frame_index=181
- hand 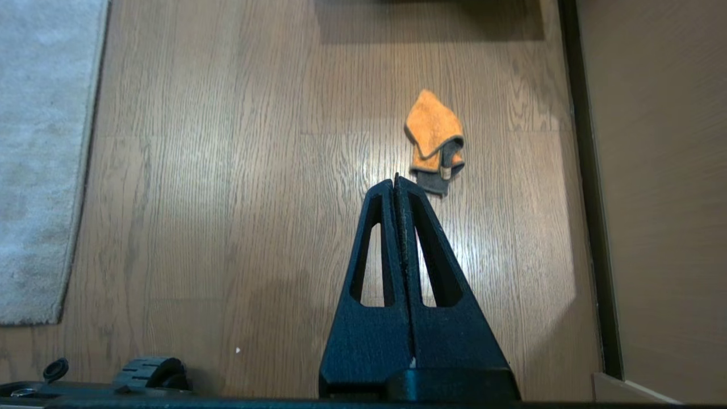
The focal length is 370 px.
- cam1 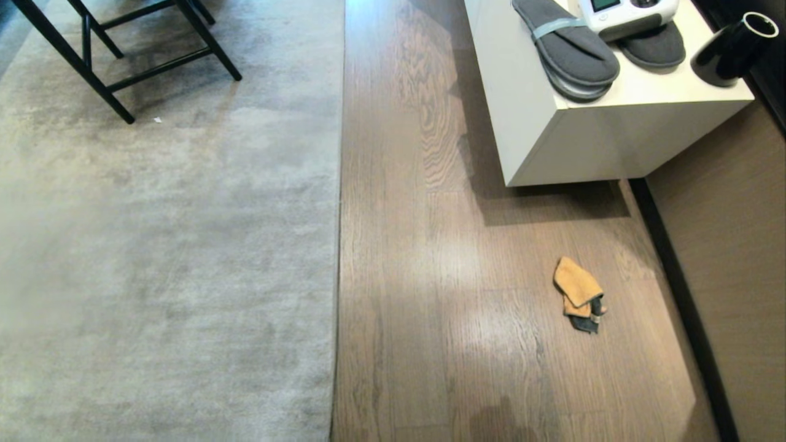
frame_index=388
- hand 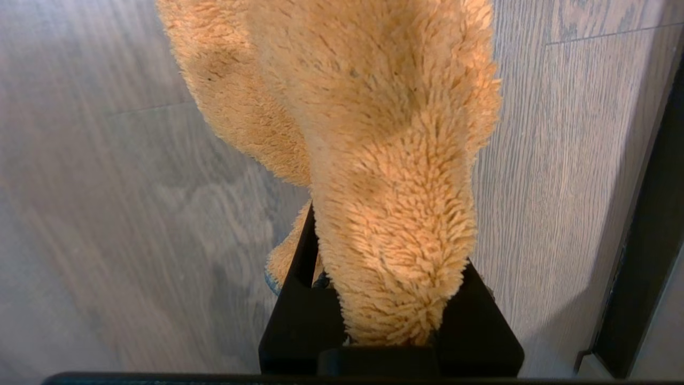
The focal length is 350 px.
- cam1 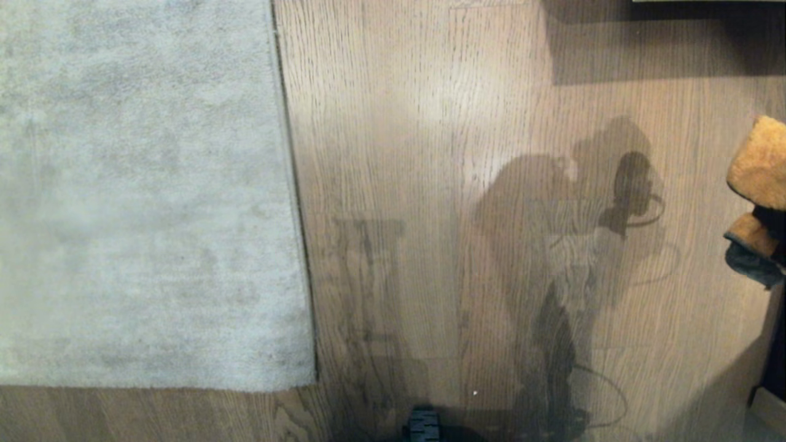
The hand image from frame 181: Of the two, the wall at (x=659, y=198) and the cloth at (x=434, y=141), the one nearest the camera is the wall.
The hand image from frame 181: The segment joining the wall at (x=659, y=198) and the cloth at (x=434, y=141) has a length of 13.0 inches.
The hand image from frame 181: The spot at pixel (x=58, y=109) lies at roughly 27.2 inches from the camera.
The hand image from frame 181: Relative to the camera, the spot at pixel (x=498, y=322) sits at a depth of 23.9 inches.
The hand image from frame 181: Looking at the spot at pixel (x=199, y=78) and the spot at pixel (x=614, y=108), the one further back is the spot at pixel (x=199, y=78).
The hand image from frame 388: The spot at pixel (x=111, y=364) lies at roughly 16.6 inches from the camera.
